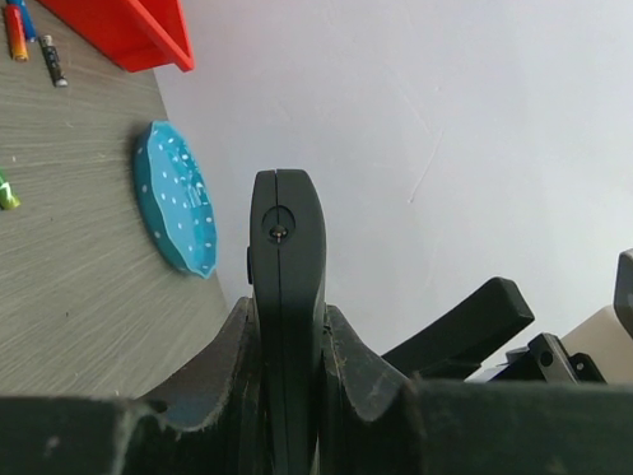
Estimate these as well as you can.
Prompt: Along the optical axis, what's the offset from the spot at pixel column 87, row 251 to the spot at pixel column 428, row 80 (inches)?
Response: My estimate is 13.0 inches.

Prompt: Along the optical axis, what's the offset from the spot at pixel column 18, row 362 to the spot at pixel column 108, row 364 (inches)?
Response: My estimate is 3.7 inches.

Prompt: Along the optical axis, what's the offset from the spot at pixel column 107, row 172 to the spot at pixel column 576, row 74 (inches)?
Response: My estimate is 9.7 inches.

Prompt: What's the camera's distance to the spot at pixel column 595, row 167 (inches)?
Response: Estimated at 29.2 inches.

Prompt: what's the real distance the spot at pixel column 576, row 74 to the spot at pixel column 595, row 167
(Unit: inches)
Response: Just about 5.4 inches.

